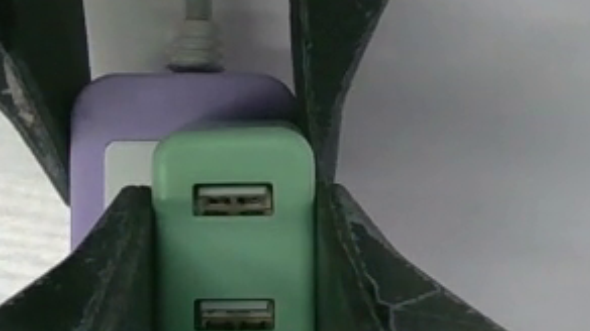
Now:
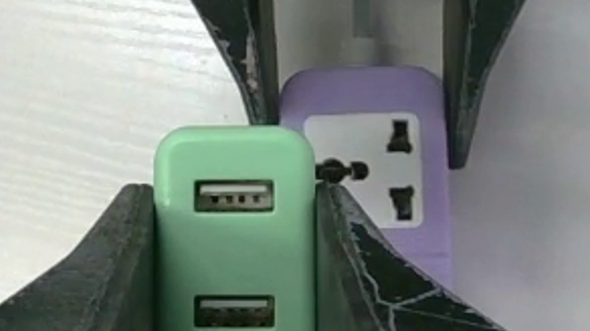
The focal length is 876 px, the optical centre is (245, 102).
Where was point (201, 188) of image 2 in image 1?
moved
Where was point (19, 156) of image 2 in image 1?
out of view
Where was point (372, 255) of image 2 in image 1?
on the gripper
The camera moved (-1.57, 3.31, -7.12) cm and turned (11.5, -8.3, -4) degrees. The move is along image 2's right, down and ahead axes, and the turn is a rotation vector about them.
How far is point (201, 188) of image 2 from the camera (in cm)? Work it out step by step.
In image 1: it moved, so can't triangulate
Estimated depth ≈ 13.6 cm
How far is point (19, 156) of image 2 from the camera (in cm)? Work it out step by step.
In image 1: out of view, so can't triangulate
Estimated depth ≈ 31.4 cm
